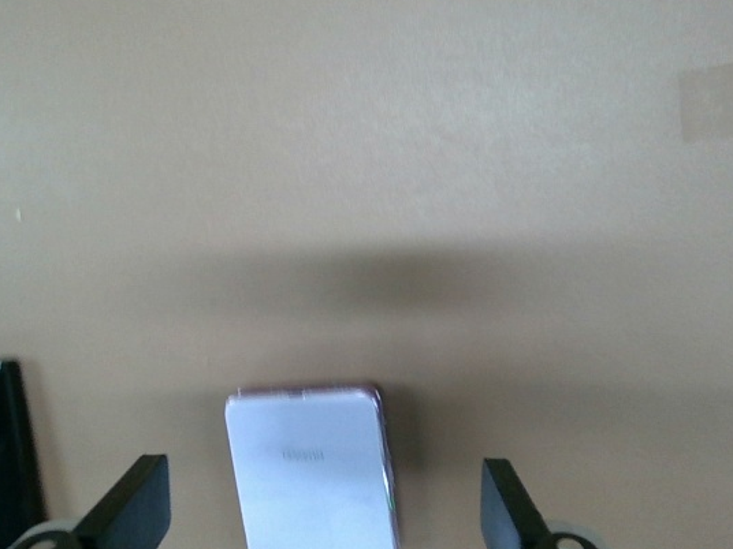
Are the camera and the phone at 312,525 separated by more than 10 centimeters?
Yes
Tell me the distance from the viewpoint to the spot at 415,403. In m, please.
Approximately 0.249 meters.
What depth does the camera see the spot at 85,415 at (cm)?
Approximately 27.2 centimeters.
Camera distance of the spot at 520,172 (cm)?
Depth: 22.8 centimeters.
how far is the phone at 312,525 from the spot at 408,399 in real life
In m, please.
The distance is about 0.075 meters.
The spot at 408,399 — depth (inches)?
9.8 inches or so.
